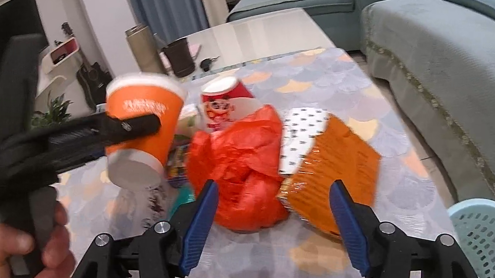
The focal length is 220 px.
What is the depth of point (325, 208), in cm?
15.0
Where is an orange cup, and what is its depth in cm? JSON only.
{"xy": [136, 163], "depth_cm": 14.2}
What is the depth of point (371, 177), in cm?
18.6
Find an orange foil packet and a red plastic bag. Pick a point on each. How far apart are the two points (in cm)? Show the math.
Orange foil packet: at (340, 154), depth ≈ 18.2 cm
Red plastic bag: at (241, 156), depth ≈ 18.4 cm
Offset in the image plane ≈ 8.4 cm
Depth offset = 18.4 − 18.2 = 0.2 cm
Distance = √(offset in the image plane² + depth offset²) = √(8.4² + 0.2²) = 8.4 cm
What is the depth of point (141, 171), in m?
0.15
